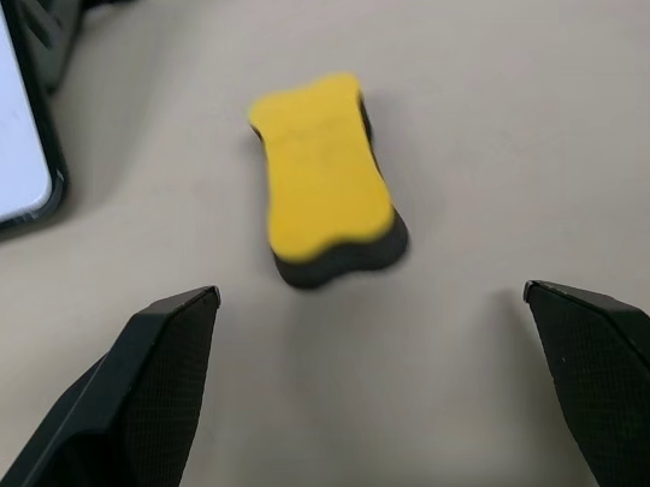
estimated depth of the surface at column 296, row 223: 11.5 cm
the surface at column 419, row 267 observed depth: 12.3 cm
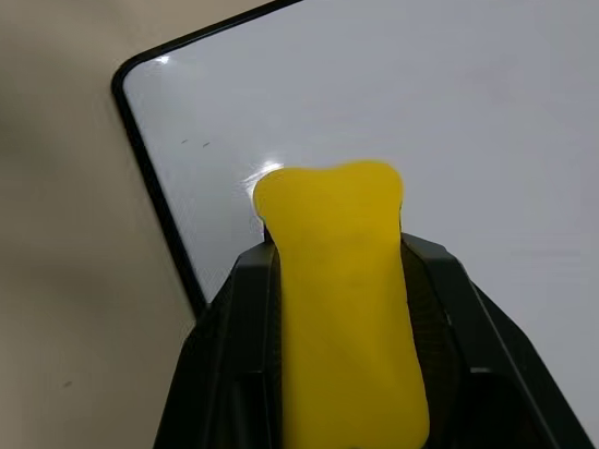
estimated depth of the surface at column 140, row 84: 14.5 cm
the surface at column 169, row 195 observed depth: 12.7 cm
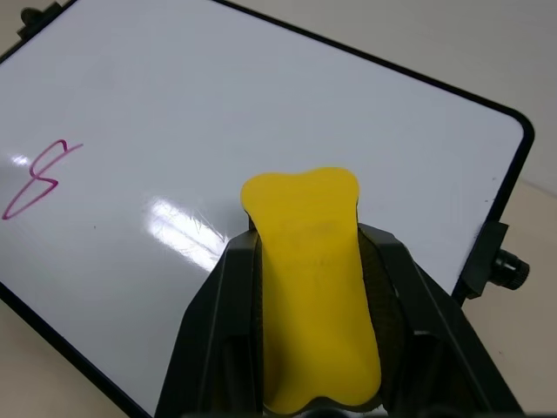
estimated depth of the surface at column 100, row 16: 21.9 cm
the surface at column 127, row 149 observed depth: 17.3 cm
